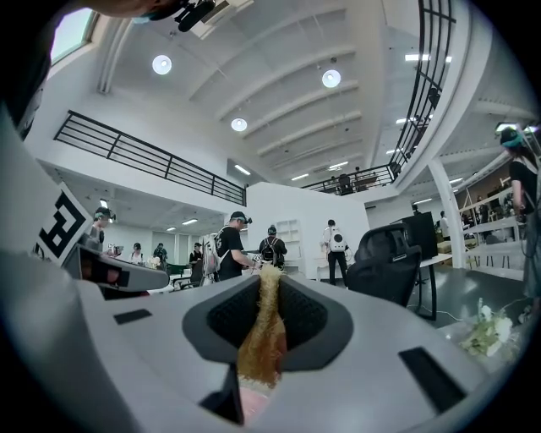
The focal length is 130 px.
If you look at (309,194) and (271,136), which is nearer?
(309,194)

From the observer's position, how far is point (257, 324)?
0.296ft

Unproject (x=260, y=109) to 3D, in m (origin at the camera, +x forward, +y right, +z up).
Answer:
(3.890, -0.359, 3.788)

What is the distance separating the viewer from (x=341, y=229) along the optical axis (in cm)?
305.4

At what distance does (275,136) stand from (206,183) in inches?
140.85

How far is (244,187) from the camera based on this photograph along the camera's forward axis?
524.1cm

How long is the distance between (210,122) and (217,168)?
184.9 centimetres

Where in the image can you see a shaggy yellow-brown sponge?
(259, 334)

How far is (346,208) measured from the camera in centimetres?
313.9

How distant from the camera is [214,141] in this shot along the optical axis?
405.8 centimetres

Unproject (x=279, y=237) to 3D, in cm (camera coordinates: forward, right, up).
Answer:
(378.8, 26.5, -72.8)

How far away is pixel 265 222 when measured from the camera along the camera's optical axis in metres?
4.13

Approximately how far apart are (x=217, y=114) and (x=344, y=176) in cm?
546.1

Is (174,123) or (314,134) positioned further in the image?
(314,134)

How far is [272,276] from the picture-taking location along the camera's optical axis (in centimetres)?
10.3

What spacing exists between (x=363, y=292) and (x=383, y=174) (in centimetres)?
538.0

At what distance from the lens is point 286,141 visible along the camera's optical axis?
514.9 cm
